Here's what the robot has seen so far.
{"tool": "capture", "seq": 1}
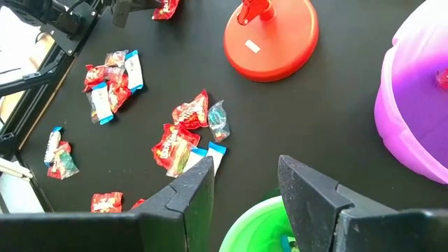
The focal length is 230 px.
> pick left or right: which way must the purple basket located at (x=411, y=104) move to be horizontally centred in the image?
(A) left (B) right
A
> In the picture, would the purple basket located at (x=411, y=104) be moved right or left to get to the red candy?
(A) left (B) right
A
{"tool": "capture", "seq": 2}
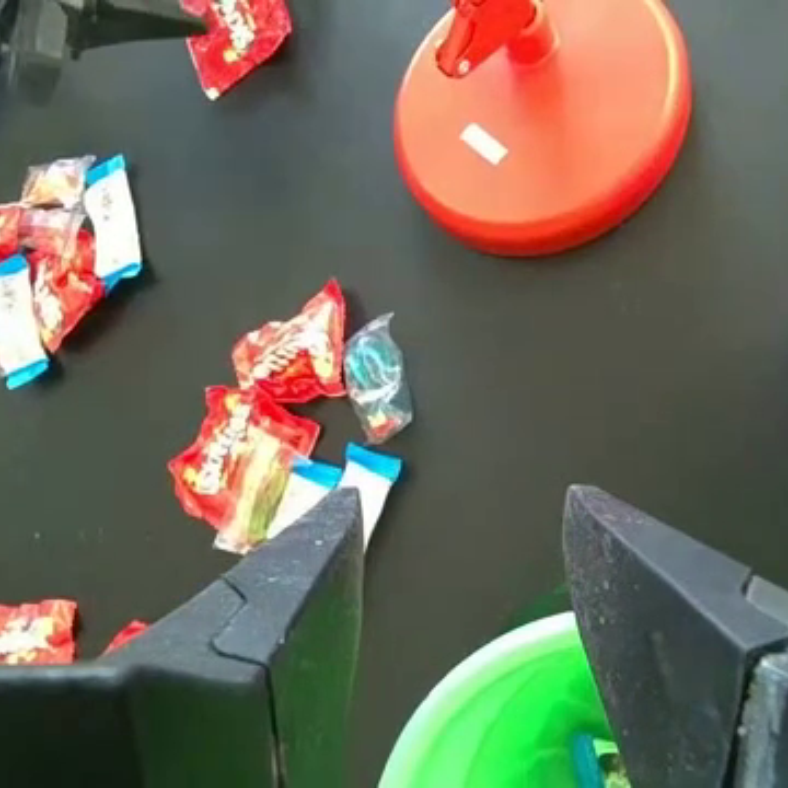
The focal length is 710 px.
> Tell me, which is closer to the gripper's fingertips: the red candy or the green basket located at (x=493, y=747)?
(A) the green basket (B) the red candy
A
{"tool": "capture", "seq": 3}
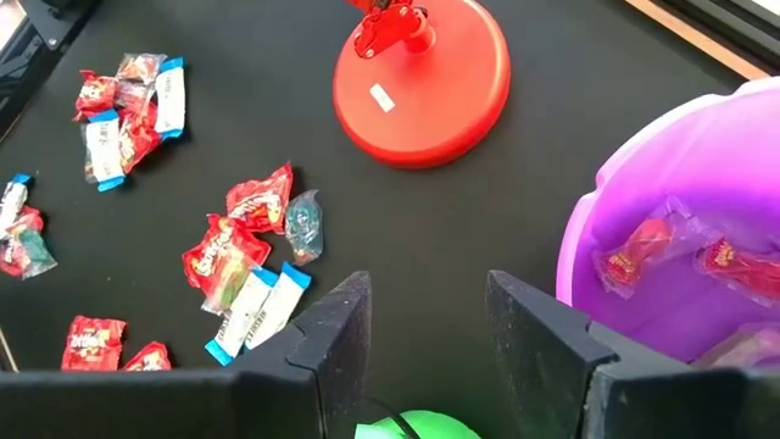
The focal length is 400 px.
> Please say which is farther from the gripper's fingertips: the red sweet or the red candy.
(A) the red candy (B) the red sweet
A
